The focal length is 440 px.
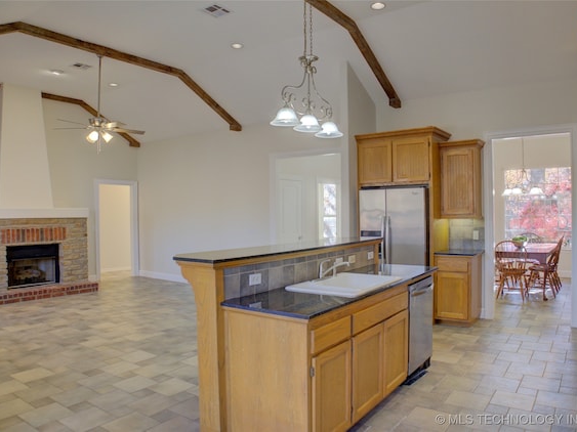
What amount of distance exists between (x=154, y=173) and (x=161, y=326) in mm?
4603

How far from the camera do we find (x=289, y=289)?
2.87m

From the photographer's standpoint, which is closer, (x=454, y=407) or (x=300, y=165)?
(x=454, y=407)

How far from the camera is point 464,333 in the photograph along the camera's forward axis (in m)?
4.89

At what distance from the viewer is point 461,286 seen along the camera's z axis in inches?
200

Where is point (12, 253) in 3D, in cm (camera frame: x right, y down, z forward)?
(-459, 62, 732)

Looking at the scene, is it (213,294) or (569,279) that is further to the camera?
(569,279)

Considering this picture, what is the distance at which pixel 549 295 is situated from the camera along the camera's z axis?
6948 mm

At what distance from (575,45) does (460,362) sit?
3473 mm

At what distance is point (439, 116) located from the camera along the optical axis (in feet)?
18.8

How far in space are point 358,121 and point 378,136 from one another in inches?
16.0

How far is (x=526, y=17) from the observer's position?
14.2 ft

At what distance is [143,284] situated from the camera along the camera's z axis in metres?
8.55

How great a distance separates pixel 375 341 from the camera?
9.24ft

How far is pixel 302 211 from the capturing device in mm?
8130

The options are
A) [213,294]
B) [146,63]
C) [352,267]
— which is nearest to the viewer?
[213,294]

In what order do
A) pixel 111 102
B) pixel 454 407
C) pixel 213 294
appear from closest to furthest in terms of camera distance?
1. pixel 213 294
2. pixel 454 407
3. pixel 111 102

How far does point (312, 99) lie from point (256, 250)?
13.3ft

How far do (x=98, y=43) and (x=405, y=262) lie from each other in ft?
15.5

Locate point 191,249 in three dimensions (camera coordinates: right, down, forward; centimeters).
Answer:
(-190, 65, 856)

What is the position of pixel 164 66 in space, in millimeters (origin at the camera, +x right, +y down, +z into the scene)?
(-1815, -2198, 6406)

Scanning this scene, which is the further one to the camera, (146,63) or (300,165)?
(300,165)

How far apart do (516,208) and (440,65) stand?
5228 mm
